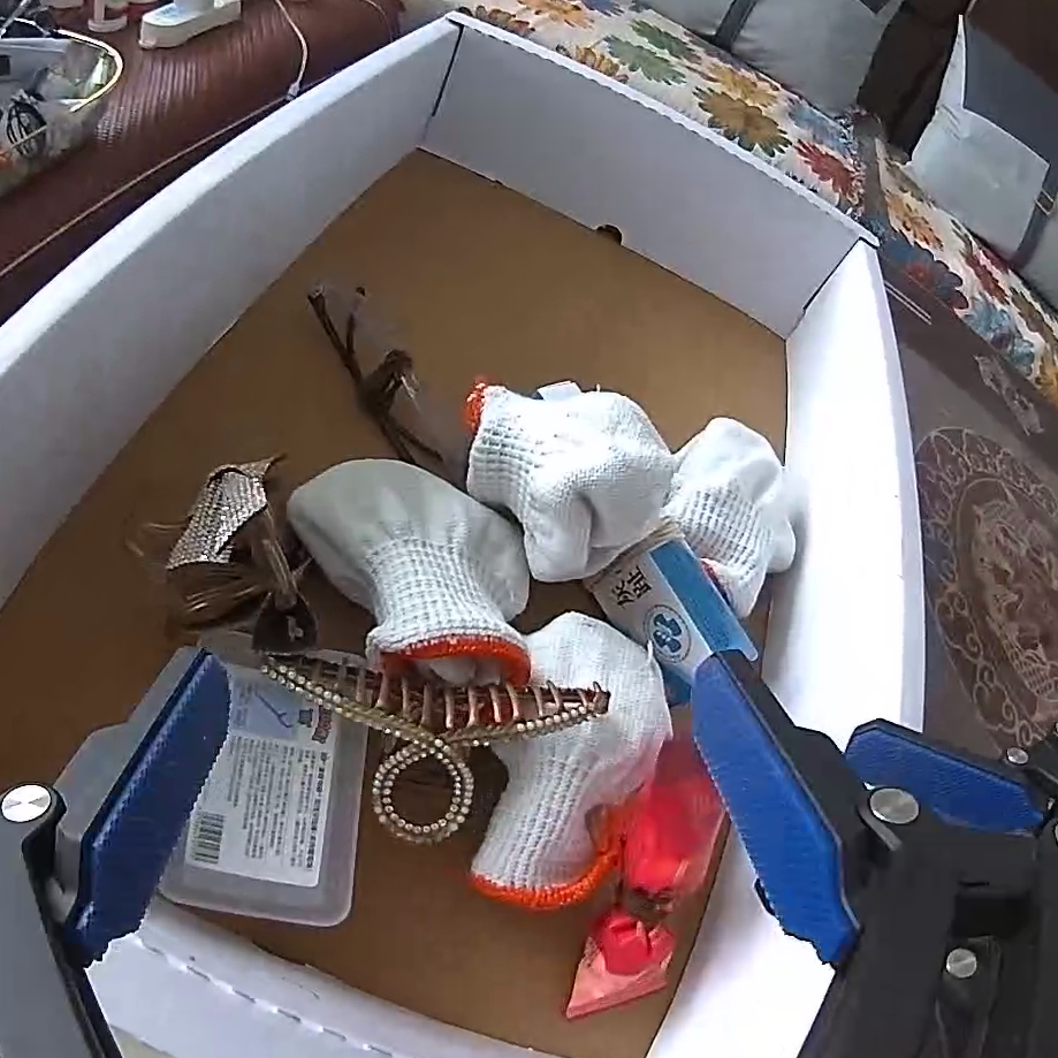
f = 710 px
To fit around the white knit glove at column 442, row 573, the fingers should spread 0.076 metres.
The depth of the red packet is 0.204 metres.
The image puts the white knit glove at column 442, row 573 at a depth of 0.237 metres.
